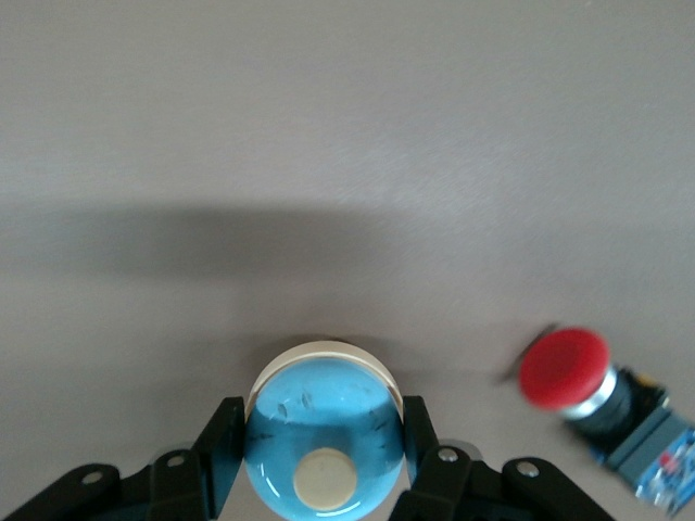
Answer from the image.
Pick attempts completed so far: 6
Any idea how far pixel <609, 236> is from the red mushroom button at <561, 369>? Report lengths in cm. Round it.
The distance is about 6 cm.

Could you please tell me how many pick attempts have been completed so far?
So far, 6 pick attempts have been completed.

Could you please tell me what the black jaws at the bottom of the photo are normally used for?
They are normally used for grasping and holding objects.

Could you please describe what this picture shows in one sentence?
A black two-fingered gripper is around a glossy blue rounded object with a cream rim and a cream circle, while a red push button with a dark body lies to the right on a plain grey surface.

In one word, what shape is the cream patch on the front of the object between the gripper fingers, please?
Round

which is nearer, pixel <55, 314> or pixel <229, 449>
Pixel <229, 449> is in front.

Need depth of pixel <487, 204> from the camera. Report lengths in cm. Round it.
I'd estimate 18 cm.

Along the viewing direction, how far away is the red mushroom button at <561, 369>? Report lengths in cm. Round it.
Looks like 16 cm.

